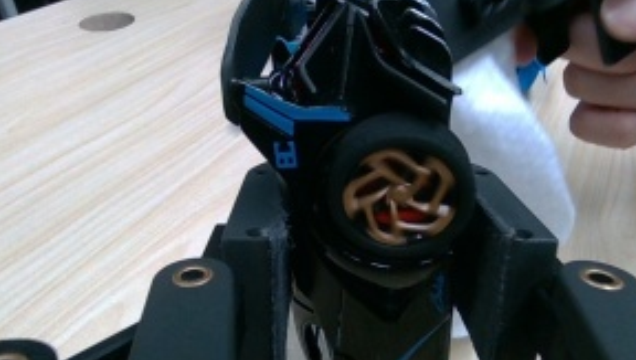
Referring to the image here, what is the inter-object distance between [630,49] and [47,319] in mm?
238

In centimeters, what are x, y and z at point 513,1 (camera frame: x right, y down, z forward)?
(5.1, -4.6, 12.2)

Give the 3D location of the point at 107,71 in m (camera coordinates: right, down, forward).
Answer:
(-0.162, -0.083, 0.367)

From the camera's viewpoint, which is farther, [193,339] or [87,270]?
[87,270]

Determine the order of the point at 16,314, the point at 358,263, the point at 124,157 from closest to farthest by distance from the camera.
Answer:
the point at 358,263 → the point at 16,314 → the point at 124,157

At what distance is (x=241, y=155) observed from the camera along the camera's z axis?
0.945 ft

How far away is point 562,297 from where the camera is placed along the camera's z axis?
65mm

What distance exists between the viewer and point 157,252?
0.229 meters

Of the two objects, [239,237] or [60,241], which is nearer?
[239,237]

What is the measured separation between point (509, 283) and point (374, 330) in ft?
0.087

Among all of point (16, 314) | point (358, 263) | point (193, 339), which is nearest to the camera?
point (193, 339)

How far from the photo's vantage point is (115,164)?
27.9 centimetres

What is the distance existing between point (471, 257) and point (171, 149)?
0.796 feet

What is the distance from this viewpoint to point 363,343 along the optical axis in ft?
0.288

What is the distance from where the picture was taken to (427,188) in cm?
7.4

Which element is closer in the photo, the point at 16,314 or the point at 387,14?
the point at 387,14

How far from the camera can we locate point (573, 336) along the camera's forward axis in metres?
0.060

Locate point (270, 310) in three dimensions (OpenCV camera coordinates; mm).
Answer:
(-7, 20, 75)

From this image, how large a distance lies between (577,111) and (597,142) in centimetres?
1.5

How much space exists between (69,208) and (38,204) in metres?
0.018

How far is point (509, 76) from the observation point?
0.136 m

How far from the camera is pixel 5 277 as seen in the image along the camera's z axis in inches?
8.53
